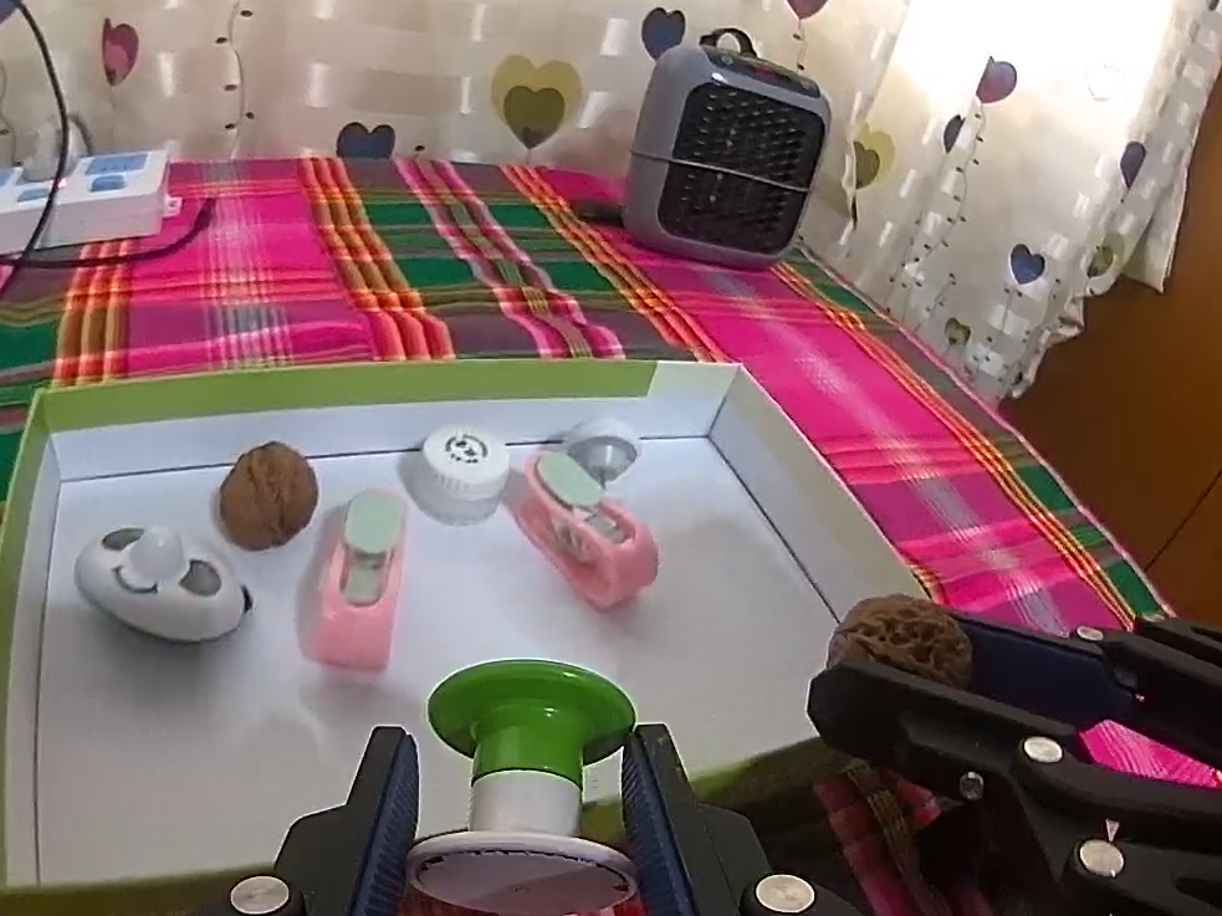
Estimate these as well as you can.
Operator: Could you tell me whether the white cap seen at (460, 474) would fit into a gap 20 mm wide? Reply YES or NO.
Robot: NO
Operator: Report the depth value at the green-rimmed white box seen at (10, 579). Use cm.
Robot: Depth: 15.0 cm.
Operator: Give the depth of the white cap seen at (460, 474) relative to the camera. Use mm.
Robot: The white cap seen at (460, 474) sits about 219 mm away.
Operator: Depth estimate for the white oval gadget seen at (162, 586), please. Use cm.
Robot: Close to 16.6 cm.
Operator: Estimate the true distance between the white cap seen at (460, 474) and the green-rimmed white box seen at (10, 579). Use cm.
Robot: 12.6 cm or so.
